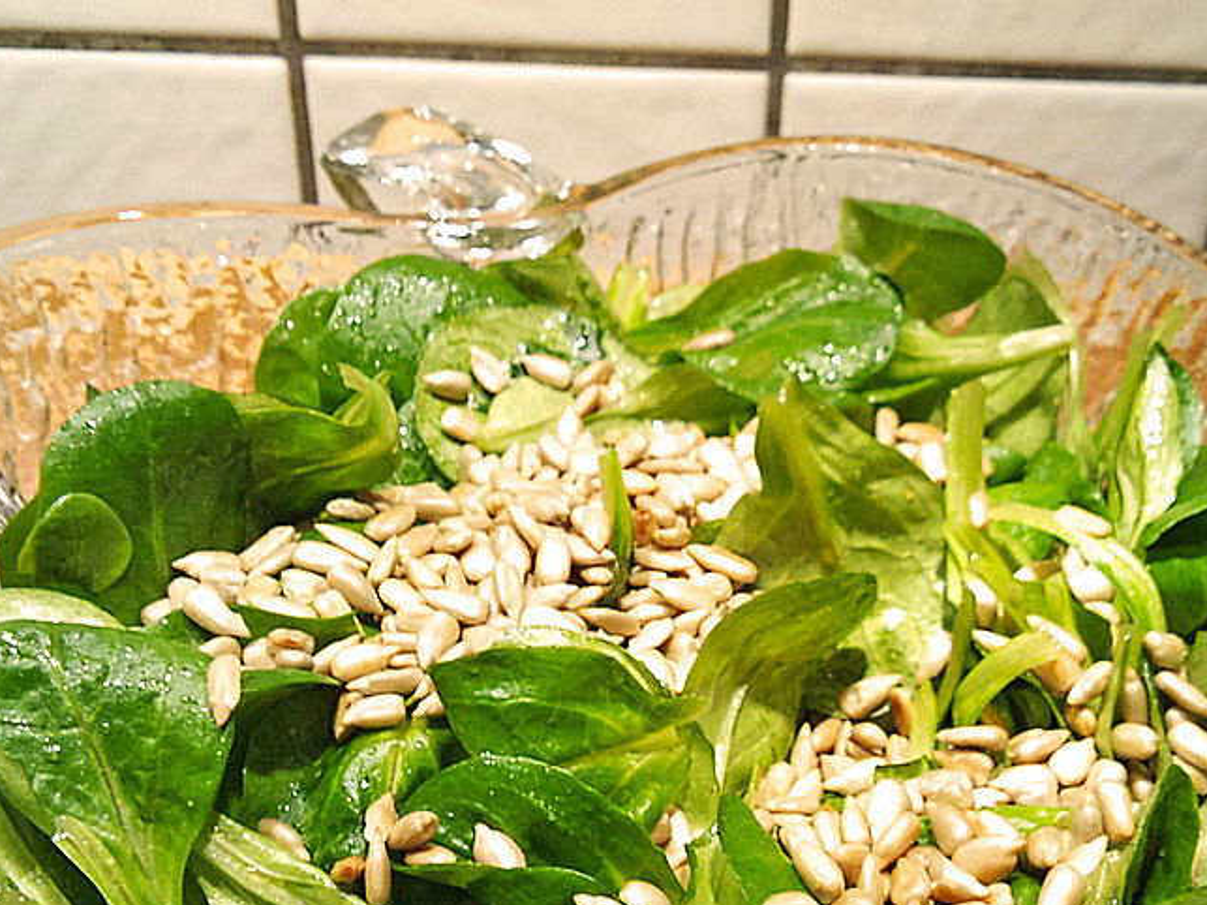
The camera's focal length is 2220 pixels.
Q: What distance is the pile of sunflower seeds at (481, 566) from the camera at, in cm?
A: 32 centimetres
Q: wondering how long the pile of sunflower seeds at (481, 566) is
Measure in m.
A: 0.09 metres
